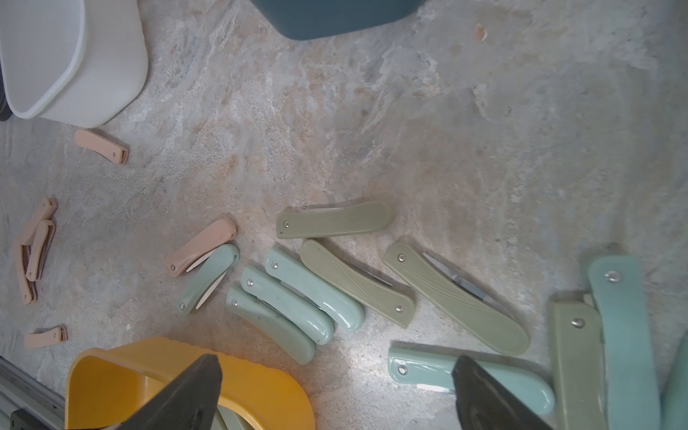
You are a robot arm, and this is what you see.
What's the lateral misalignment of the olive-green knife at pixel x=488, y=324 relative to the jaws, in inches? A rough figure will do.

4 right

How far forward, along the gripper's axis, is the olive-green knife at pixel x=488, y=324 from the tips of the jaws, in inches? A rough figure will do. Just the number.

2

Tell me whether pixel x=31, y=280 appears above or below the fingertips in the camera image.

above

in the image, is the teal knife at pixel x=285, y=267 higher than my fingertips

yes

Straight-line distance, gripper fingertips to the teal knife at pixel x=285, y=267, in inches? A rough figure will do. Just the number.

5

